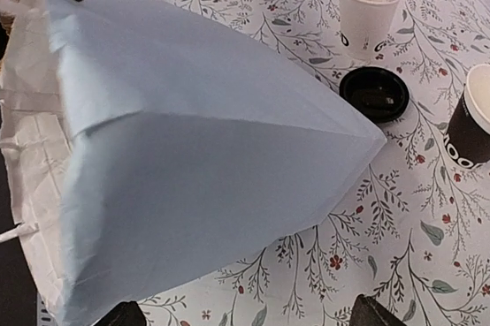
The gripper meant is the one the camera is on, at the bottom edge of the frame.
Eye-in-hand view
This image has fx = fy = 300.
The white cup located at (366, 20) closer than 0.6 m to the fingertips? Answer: yes
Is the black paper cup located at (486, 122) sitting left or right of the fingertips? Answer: right
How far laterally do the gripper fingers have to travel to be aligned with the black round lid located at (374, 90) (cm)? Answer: I'd say 17.6 cm right.
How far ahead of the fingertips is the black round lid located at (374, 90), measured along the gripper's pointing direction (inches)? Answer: Still 12.1 in.
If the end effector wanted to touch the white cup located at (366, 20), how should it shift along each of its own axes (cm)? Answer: Move 15.7 cm right, 11.1 cm up and 30.8 cm forward.
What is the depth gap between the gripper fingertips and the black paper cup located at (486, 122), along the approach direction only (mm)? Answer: 145 mm ahead.
